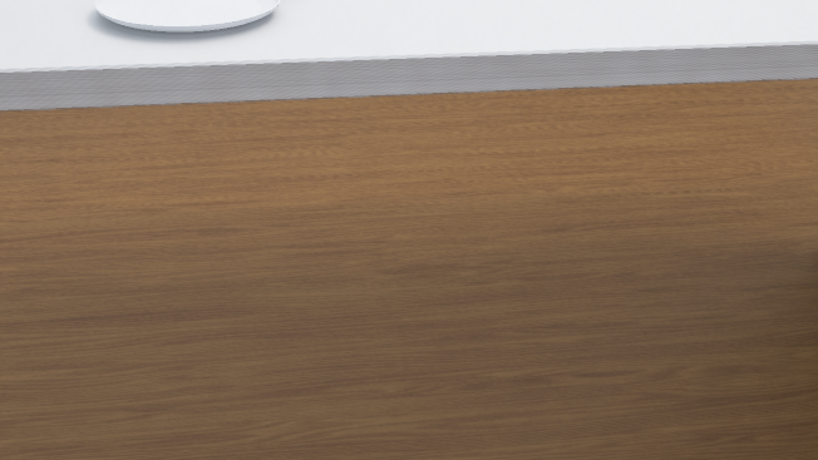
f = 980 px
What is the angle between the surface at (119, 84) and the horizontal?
90 degrees
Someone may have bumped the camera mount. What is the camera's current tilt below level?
29 degrees
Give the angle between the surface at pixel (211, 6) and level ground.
0 degrees
